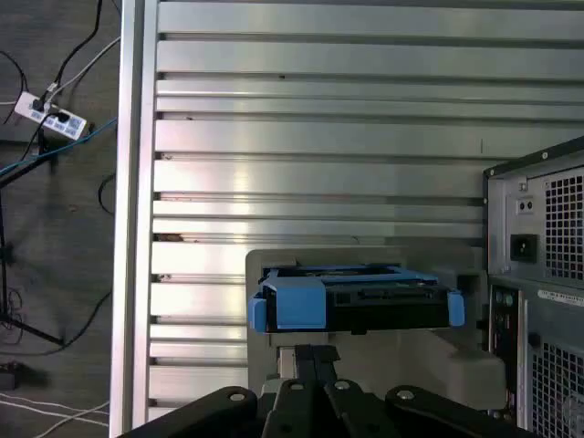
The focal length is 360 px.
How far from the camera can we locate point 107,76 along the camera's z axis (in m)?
1.21

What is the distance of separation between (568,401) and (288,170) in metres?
0.28

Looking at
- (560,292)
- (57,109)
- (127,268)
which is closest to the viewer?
(560,292)

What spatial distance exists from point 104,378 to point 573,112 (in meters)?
1.36

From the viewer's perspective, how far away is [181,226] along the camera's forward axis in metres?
0.35

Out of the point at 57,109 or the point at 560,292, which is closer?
the point at 560,292

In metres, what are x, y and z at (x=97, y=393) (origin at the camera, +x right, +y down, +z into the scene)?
(-0.630, 0.558, 1.172)

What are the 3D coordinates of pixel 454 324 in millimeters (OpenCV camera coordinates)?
(86, 53, 188)

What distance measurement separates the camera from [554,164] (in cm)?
26.8

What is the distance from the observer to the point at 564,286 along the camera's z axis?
26.0 centimetres

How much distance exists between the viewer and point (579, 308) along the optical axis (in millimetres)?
237

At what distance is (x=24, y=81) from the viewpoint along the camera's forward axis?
120.9 cm

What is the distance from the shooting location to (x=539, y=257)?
29.4 cm

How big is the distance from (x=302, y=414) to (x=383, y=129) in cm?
31.3

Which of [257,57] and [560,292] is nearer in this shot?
[560,292]

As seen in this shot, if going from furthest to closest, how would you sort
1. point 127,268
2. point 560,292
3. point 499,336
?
point 127,268
point 499,336
point 560,292

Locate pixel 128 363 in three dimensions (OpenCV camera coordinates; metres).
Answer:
(-0.157, 0.137, 0.350)

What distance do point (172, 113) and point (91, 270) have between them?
1.01 metres

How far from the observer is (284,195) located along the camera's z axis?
35.7 cm

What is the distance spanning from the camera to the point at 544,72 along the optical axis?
0.36 m

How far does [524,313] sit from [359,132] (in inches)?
8.39

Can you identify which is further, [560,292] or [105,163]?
[105,163]
